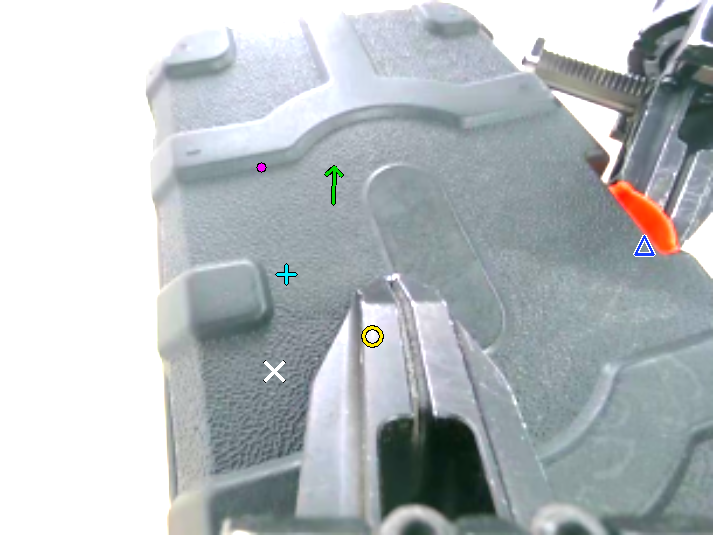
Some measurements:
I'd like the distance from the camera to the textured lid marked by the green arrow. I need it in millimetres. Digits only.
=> 121
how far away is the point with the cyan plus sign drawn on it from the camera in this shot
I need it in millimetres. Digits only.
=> 104
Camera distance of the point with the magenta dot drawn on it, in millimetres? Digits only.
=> 120
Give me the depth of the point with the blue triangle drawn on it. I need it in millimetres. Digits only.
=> 113
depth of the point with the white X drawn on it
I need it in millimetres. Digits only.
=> 92
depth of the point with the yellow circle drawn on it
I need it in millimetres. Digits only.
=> 70
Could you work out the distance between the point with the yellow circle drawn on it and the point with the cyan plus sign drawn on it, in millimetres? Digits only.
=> 40
